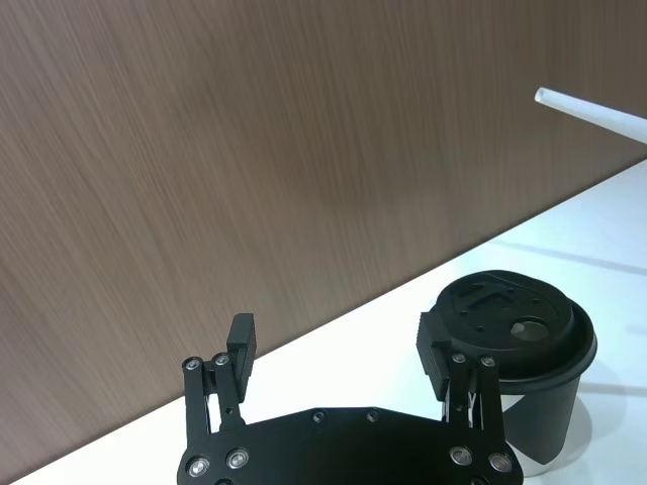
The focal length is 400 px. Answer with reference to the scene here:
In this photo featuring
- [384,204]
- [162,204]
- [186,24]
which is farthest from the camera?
[384,204]

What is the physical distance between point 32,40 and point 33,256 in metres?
0.156

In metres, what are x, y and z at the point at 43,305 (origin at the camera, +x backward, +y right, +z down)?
(-0.322, -0.228, 0.050)

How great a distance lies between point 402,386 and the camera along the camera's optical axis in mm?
336

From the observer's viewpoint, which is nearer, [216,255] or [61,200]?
[61,200]

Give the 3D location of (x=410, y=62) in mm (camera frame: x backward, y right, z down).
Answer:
(-395, 88, -182)

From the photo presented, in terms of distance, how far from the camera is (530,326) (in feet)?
0.679

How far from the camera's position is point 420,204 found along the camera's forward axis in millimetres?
454

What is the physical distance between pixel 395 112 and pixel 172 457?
379 mm

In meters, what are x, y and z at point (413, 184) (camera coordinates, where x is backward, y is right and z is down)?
(-0.441, 0.101, -0.067)

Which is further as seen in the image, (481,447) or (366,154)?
(366,154)

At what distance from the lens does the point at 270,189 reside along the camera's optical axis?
14.70 inches

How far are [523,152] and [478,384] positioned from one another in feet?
1.424

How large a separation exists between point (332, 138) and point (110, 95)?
190mm

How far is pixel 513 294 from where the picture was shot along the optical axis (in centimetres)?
23.3

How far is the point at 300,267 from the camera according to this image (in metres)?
0.412

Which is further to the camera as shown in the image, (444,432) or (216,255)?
(216,255)

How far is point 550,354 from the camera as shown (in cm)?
19.5

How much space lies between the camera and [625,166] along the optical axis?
59.2cm

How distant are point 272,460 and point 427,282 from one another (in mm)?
367

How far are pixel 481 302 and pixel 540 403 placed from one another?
6.0 centimetres

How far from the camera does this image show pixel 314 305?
1.423 feet

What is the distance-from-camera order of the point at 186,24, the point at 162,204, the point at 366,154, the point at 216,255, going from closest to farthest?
1. the point at 186,24
2. the point at 162,204
3. the point at 216,255
4. the point at 366,154
